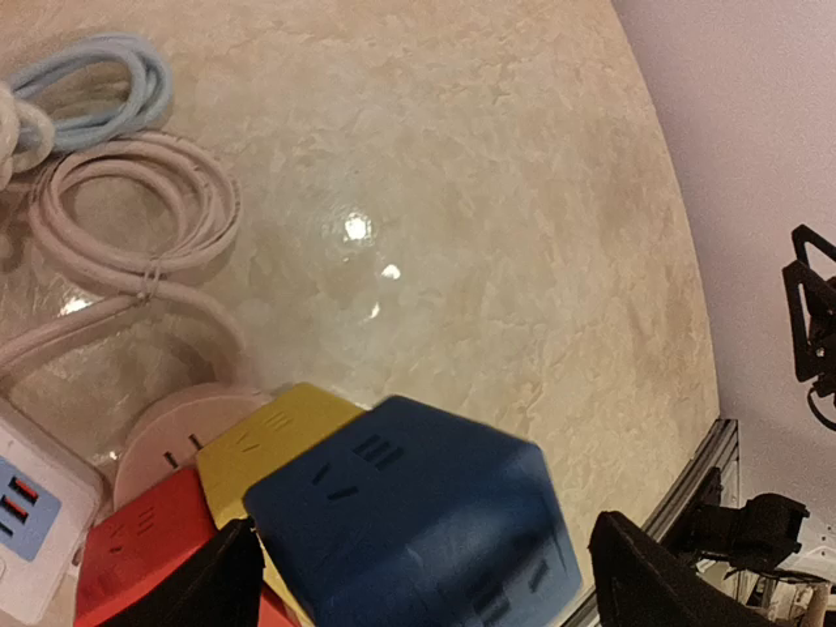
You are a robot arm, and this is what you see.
If you walked around to the far side and faced the camera, would the blue cube socket located at 431,541 be on your right or left relative to the white power strip located at 50,490?
=> Left
If you're looking at the white power strip located at 50,490 in the image and want to look at the blue cube socket located at 431,541 next, which way do you shift your gaze, right or left?
=> Right
To bring the camera into contact with one of the blue cube socket located at 431,541 or the white power strip located at 50,490, which needs less travel?
=> The blue cube socket
